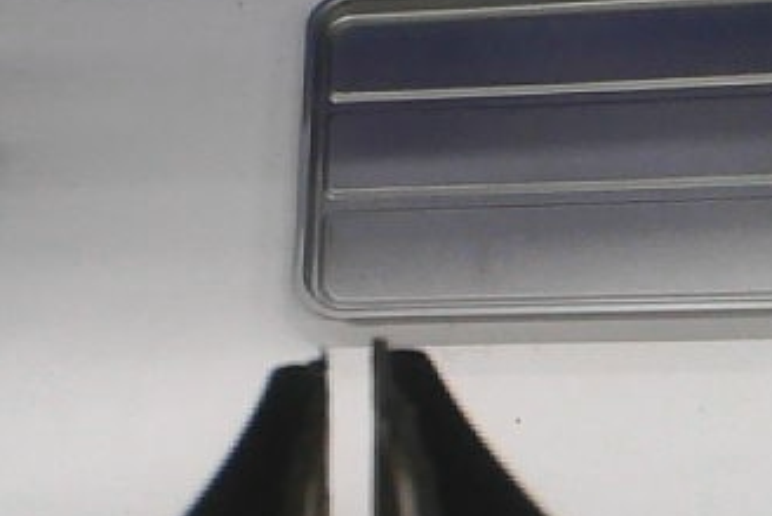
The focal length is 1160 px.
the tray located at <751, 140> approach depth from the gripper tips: 28.0 cm
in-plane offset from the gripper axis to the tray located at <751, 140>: 14.2 cm right / 7.5 cm down
